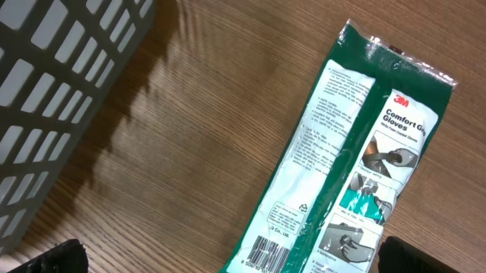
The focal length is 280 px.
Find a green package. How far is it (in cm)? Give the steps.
Location: (296, 267)
Opposite edges: (282, 152), (393, 208)
Size in the image = √((393 - 282)² + (208 - 152)²) = 124 px
Physical size ≈ 12.2 cm
Distance from the camera = focal length × physical size / size in the image = 280 × 12.2 / 124 = 27.5 cm
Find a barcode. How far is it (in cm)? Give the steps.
Location: (268, 255)
Opposite edges: (252, 249), (284, 264)
Size in the image = √((284 - 252)² + (264 - 249)²) = 35 px
Physical size ≈ 3.5 cm
Distance from the camera = focal length × physical size / size in the image = 280 × 3.5 / 35 = 28.0 cm
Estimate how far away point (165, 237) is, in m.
0.282
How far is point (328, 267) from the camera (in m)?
0.272
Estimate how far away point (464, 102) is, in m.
0.304
